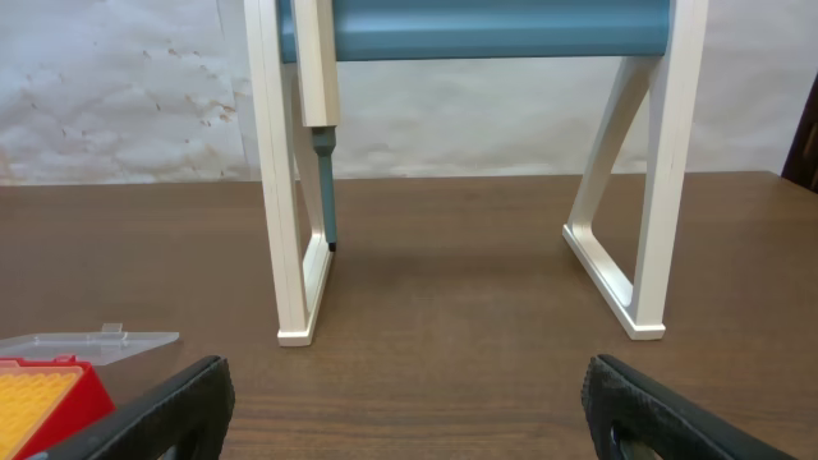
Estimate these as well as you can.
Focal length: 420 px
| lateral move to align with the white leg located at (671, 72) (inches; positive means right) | 7.0 |
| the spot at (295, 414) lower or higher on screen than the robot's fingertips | lower |
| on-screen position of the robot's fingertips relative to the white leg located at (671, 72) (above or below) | below |
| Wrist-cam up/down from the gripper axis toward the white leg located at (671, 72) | up |
